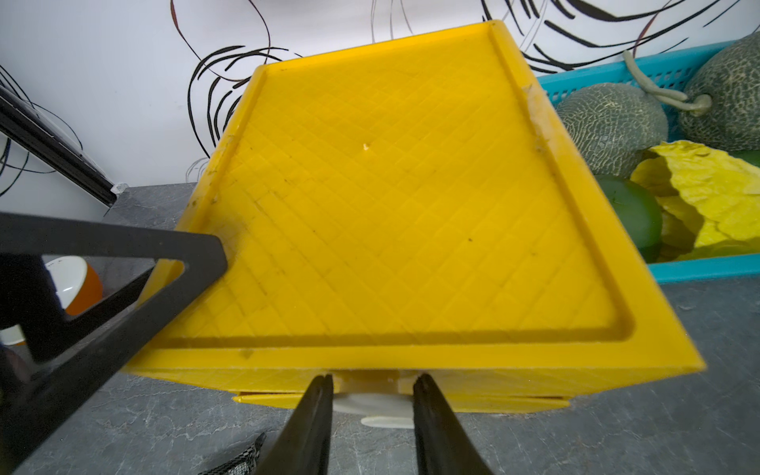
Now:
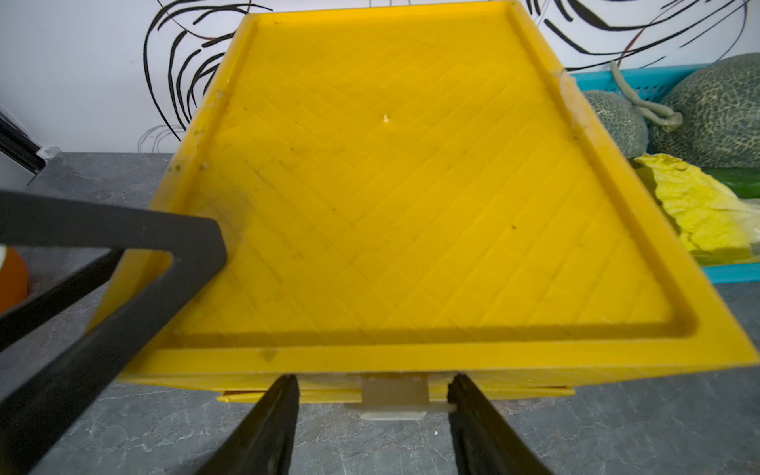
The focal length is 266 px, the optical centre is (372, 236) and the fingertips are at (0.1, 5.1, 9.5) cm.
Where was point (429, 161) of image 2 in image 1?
[400, 182]
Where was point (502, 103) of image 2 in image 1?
[474, 122]
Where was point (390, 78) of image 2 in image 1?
[373, 109]
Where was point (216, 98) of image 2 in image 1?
[227, 142]
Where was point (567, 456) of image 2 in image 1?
[590, 465]
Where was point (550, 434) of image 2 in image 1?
[570, 440]
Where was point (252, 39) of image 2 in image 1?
[261, 87]
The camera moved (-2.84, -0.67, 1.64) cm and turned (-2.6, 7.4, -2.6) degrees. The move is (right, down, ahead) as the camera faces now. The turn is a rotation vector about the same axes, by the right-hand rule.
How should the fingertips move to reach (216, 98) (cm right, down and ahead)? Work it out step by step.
Match in image 1: (227, 142)
Lens distortion: small
Without the rotation = (227, 142) rotated by (2.6, -7.4, 2.6) degrees = (181, 111)
Shift in x = 181 - 216 = -35 px
Pixels from centre = 181 - 372 = -191 px
Depth = (focal length * move right - pixels from centre * move ahead) / shift = (266 * (-2.84) - (-191) * 1.64) / (-35) = (-755.44 - (-313.24)) / (-35) = -442.2 / (-35) = 12.6 cm
Right of the camera ~ -7.4 cm
Down from the camera ~ -6.1 cm
From the fingertips = (right, down, depth) - fingertips = (-7.4, -6.1, 12.6) - (0.1, 5.1, 9.5) = (-7.5, -11.2, 3.1) cm
Between the fingers? no
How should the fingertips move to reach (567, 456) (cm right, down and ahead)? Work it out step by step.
Match in image 1: (590, 465)
Lens distortion: small
Without the rotation = (590, 465) rotated by (2.6, -7.4, 2.6) degrees = (523, 434)
Shift in x = 523 - 567 = -44 px
Pixels from centre = 523 - 372 = 151 px
Depth = (focal length * move right - pixels from centre * move ahead) / shift = (266 * (-2.84) - 151 * 1.64) / (-44) = (-755.44 - 247.64) / (-44) = -1003.08 / (-44) = 22.8 cm
Right of the camera ~ 16.9 cm
Down from the camera ~ 17.7 cm
From the fingertips = (right, down, depth) - fingertips = (16.9, 17.7, 22.8) - (0.1, 5.1, 9.5) = (16.8, 12.6, 13.3) cm
Between the fingers? no
